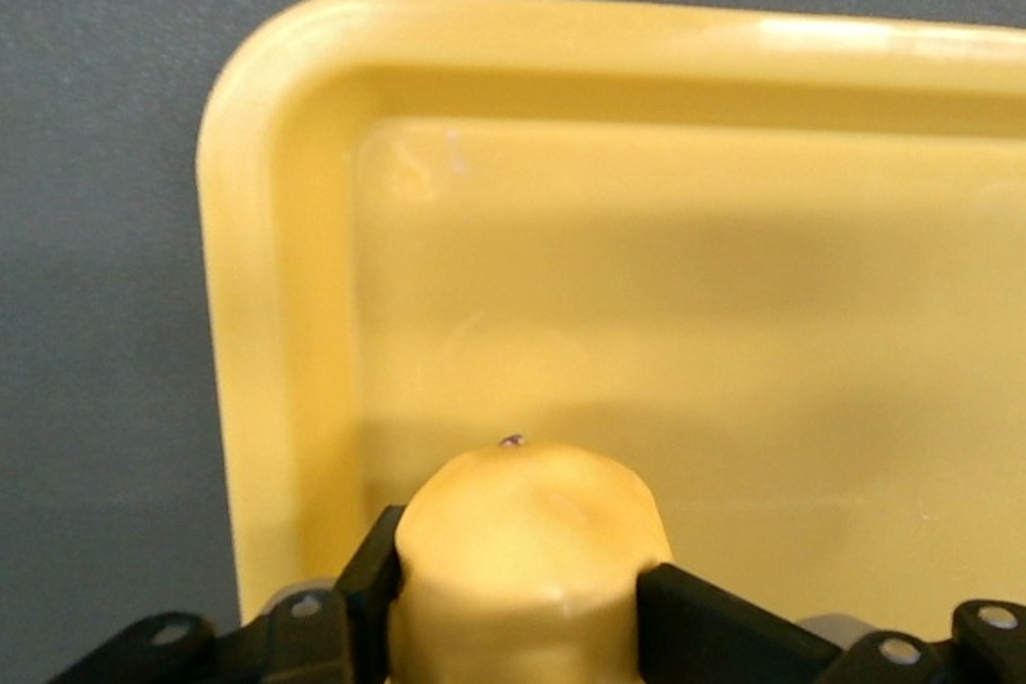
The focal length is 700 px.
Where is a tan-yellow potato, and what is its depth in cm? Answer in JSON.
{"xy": [527, 570], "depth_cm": 12.5}
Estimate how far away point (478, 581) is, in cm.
12.4
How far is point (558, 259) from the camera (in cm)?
18.1
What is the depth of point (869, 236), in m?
0.193
